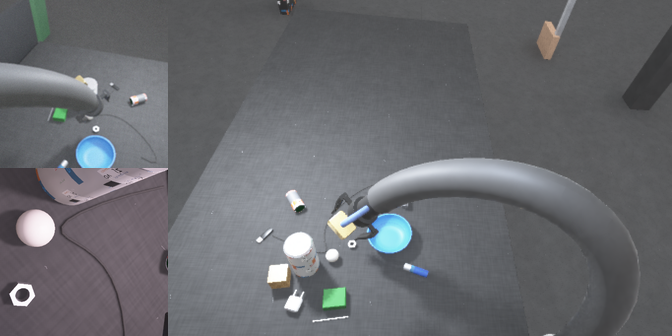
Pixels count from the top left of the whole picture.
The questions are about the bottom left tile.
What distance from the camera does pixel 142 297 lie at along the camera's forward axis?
0.261m

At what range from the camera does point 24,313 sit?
19.7 centimetres

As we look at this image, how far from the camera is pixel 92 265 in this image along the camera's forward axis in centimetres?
22.7

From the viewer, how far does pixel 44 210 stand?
7.91 inches

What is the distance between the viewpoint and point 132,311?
0.255 m

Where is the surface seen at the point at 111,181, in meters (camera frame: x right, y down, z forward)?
(0.017, -0.044, 0.126)

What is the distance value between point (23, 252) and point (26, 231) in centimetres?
3.4

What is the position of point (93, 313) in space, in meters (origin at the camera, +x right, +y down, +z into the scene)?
(0.011, 0.069, 0.230)

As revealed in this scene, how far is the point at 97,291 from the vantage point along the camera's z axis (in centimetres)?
23.1

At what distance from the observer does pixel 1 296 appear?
0.188m

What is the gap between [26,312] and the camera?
0.198m

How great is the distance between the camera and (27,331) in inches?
7.85

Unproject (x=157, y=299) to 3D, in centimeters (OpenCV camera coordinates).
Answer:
(10.0, 6.5, 27.3)
